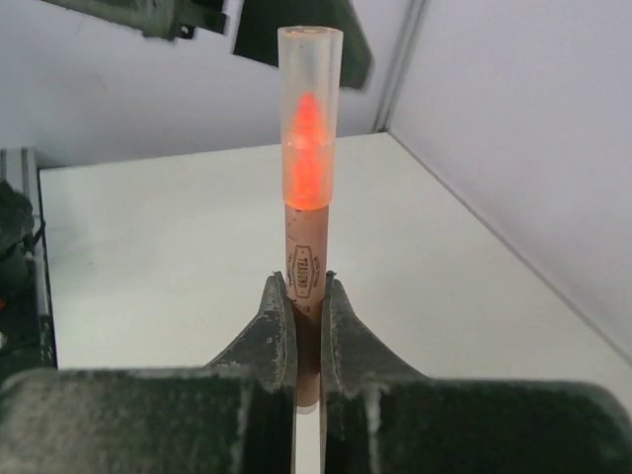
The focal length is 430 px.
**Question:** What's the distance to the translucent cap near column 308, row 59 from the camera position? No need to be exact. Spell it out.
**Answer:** eighty-nine millimetres

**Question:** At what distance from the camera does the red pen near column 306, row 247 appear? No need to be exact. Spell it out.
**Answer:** one hundred fourteen millimetres

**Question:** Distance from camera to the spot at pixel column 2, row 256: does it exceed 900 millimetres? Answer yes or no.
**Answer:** no

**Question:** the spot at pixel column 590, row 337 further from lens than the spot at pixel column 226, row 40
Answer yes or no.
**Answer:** no

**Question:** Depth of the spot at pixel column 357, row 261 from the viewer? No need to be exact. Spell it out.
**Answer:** six hundred sixty-five millimetres

